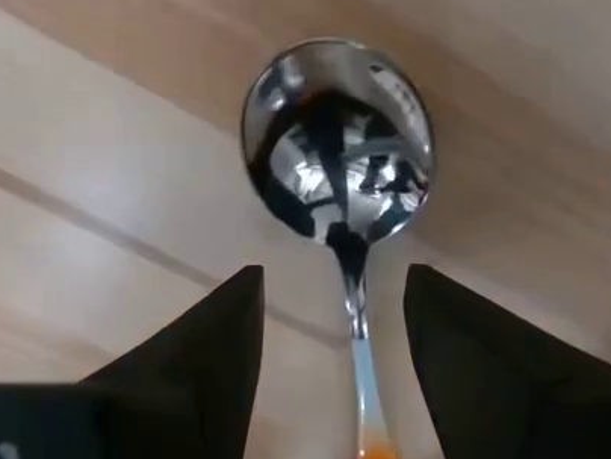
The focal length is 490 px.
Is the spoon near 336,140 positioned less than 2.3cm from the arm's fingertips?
Nope.
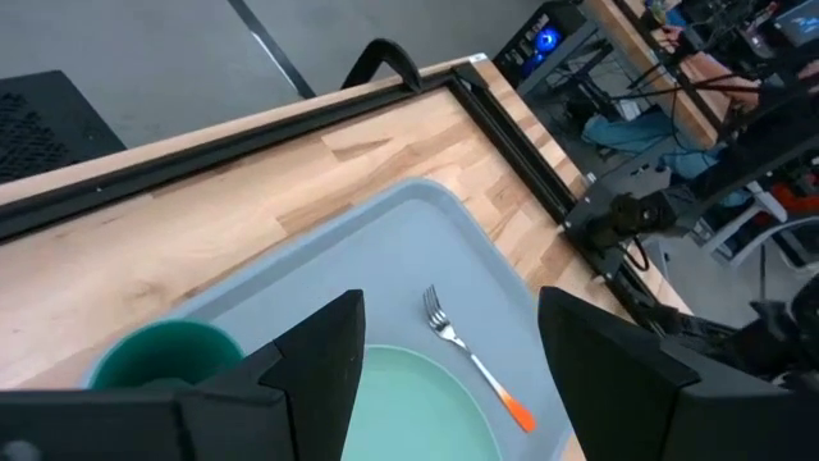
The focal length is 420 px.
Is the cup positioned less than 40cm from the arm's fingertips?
Yep.
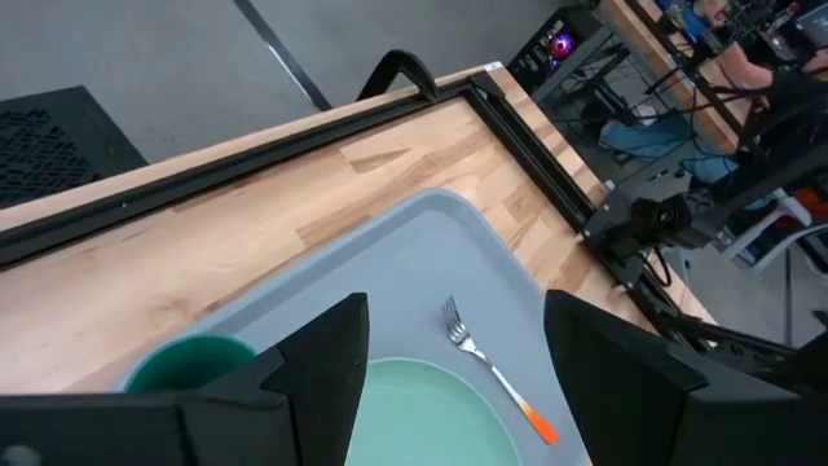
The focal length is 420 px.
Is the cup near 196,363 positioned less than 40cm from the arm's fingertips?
Yep.
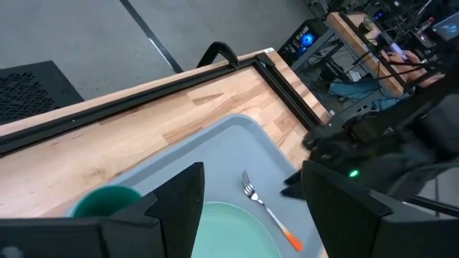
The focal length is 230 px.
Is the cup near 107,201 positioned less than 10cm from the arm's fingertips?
Nope.
